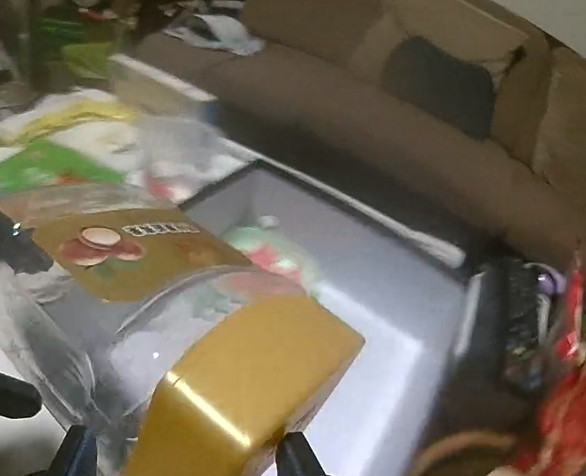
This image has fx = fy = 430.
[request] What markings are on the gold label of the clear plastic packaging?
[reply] It has a picture of round reddish-brown items and some pale lettering.
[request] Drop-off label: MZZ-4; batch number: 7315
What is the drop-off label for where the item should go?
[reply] MZZ-4
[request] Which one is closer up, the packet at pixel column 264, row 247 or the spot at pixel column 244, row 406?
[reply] The spot at pixel column 244, row 406.
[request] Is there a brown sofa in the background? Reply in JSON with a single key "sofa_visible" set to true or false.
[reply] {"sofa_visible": true}
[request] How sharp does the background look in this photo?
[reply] Blurry and out of focus
